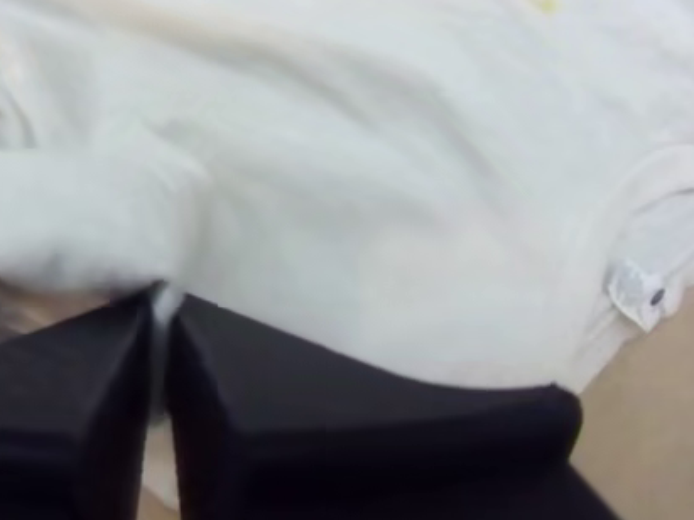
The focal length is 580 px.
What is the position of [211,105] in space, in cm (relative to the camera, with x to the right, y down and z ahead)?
(-3.5, -4.1, 14.6)

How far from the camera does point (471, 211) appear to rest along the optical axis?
0.561 ft

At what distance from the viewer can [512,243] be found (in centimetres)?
17.6

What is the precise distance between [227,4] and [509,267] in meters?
0.11

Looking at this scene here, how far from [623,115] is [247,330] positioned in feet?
0.56

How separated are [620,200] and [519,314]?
5.6 centimetres

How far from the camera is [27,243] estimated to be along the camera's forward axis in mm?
95

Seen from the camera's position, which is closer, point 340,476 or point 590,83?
point 340,476

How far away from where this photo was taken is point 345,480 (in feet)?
0.14

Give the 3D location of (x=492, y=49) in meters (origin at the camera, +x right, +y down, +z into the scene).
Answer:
(0.049, -0.062, 0.172)

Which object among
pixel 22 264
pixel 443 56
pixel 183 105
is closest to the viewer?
pixel 22 264

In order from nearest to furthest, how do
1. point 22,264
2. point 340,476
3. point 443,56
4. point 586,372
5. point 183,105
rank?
point 340,476 → point 22,264 → point 183,105 → point 443,56 → point 586,372

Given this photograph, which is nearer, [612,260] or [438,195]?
[438,195]

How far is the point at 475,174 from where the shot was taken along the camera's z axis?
17.1 centimetres

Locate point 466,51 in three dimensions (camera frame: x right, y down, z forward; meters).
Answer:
(0.040, -0.061, 0.169)

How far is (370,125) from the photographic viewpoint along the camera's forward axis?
0.527 ft

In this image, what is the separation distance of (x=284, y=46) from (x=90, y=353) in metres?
0.11

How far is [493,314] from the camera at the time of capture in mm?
175

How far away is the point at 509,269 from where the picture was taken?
0.18m

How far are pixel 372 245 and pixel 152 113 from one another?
0.228ft

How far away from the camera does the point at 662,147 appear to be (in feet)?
0.64

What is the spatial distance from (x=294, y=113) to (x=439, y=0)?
6.1cm

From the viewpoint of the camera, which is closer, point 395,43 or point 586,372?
point 395,43
